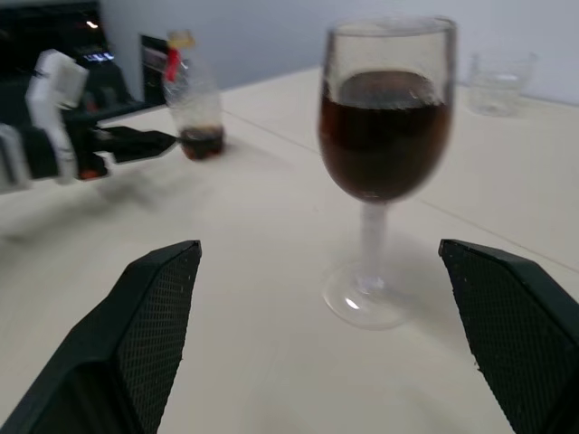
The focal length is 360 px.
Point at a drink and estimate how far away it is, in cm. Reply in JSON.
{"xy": [384, 130], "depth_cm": 15.8}
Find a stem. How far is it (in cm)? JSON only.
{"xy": [371, 282], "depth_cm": 26.2}
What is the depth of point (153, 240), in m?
0.332
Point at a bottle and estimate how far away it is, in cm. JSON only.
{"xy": [192, 92], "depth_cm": 41.8}
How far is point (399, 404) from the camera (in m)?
0.193
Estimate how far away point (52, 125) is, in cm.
31.8
